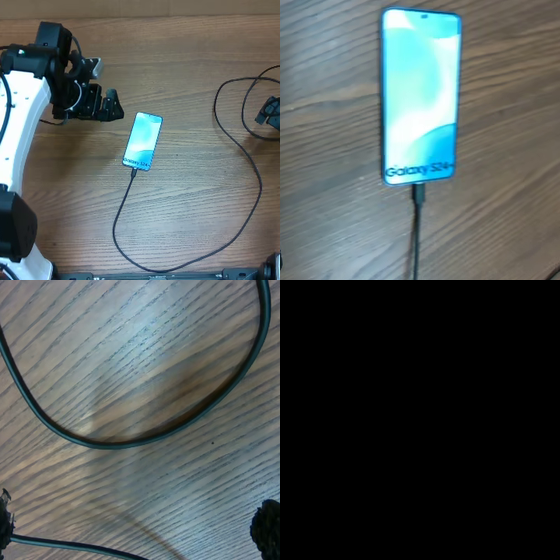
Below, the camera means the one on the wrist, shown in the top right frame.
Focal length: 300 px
The spot at pixel (283, 52) vs the spot at pixel (520, 277): is the first one nearer the camera? Yes or no?
=> yes
How far is the spot at pixel (285, 125) from where the picture was taken, in meters?
=> 0.237
Could you estimate how far the phone at pixel (421, 95) is from the camera, in meters?
=> 0.273
What's the depth to the spot at pixel (352, 84), in meters?
=> 0.253
I'm wondering how far the spot at pixel (283, 52) is from the phone at pixel (421, 95). Answer in meters.
=> 0.120
